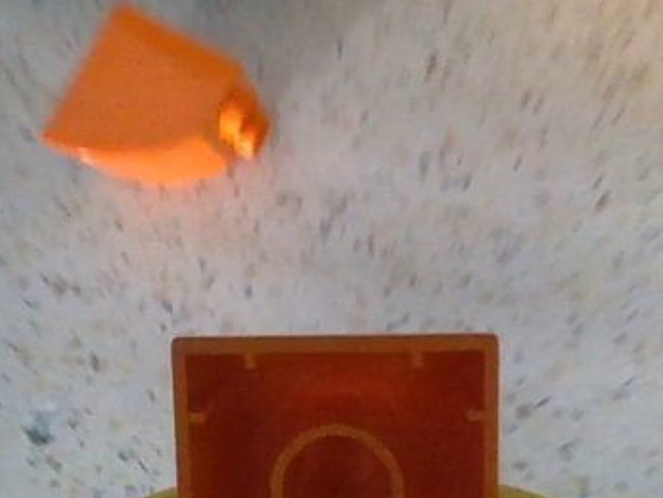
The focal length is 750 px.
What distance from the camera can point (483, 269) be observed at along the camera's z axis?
16.8 centimetres

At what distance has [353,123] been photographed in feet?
0.565

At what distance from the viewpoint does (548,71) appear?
170 mm

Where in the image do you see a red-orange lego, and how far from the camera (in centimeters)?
(336, 441), 7.8 centimeters

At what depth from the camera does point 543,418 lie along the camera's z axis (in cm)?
16.5

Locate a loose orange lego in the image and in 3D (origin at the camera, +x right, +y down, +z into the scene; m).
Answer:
(158, 125), at (-0.033, -0.024, 0.143)

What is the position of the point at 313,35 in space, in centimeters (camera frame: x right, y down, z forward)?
(-0.4, -5.0, 17.4)

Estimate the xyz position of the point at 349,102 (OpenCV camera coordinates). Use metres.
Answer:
(0.004, -0.034, 0.173)

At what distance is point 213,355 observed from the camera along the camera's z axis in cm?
7.6

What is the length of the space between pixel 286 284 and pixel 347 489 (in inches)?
3.78

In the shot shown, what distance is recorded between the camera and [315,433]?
0.074 m

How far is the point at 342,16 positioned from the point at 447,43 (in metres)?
0.025

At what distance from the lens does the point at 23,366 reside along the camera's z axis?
174 millimetres

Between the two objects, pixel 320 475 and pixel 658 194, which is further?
pixel 658 194

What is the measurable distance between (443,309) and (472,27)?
65 mm

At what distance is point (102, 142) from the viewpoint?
0.144 m

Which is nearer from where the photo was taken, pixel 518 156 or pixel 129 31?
pixel 129 31
